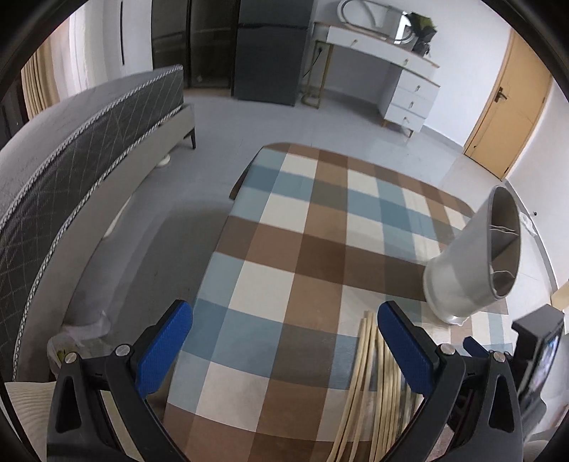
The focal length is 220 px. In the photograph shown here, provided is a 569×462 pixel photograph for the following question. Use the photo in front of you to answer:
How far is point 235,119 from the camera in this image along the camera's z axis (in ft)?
3.950

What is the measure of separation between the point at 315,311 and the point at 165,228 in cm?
65.0

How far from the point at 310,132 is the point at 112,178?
3.608 ft

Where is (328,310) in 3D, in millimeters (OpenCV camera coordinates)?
(52, 79, 245)

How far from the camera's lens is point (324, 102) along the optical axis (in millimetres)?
1594

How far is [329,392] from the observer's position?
189mm

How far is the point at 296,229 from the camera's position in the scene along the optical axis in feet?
1.008

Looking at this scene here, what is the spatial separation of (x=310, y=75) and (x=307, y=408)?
7.131 feet

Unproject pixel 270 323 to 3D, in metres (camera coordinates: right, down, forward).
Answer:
(-0.014, 0.088, 0.229)

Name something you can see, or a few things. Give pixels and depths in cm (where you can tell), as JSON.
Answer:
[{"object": "white dresser", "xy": [409, 89], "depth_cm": 112.2}, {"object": "grey bed", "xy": [71, 160]}, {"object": "wooden door", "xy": [509, 107]}, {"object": "holder", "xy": [462, 270], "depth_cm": 19.3}, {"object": "dark cabinet", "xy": [270, 53], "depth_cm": 108.3}, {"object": "chopsticks", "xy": [367, 372], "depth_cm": 20.3}]

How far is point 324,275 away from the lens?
270 millimetres

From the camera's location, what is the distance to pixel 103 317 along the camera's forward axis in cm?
45.5

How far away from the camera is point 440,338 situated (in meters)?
0.231

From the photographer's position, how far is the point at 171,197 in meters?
0.774

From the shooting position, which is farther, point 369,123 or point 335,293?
point 369,123

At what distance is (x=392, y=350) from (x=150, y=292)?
659mm

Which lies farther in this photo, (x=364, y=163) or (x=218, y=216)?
(x=218, y=216)
